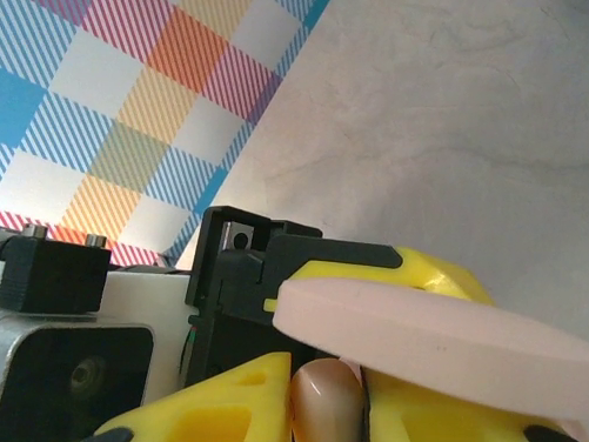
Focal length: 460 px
Tell me how far into the scene pixel (0, 115) sits, measured from the camera. (Unit: millimetres) Reply in plain English.
Close to 577mm.
Tell me how far into the scene pixel (540, 92) sits, measured from the camera. (Unit: millimetres) Reply in plain English.
Close to 374mm.
Tell me how far into the scene pixel (193, 25) sits, measured from the camera. (Unit: millimetres) Reply in plain English.
Close to 632mm.
Tell me how far into the scene pixel (138, 42) sits, measured from the camera. (Unit: millimetres) Reply in plain English.
Close to 611mm.
Tell me how far into the scene pixel (37, 173) sits, measured from the camera. (Unit: millimetres) Reply in plain English.
Close to 627mm.
Tell me how far into the scene pixel (537, 350) sits, measured from the camera. (Unit: millimetres) Reply in plain English.
Close to 59mm.
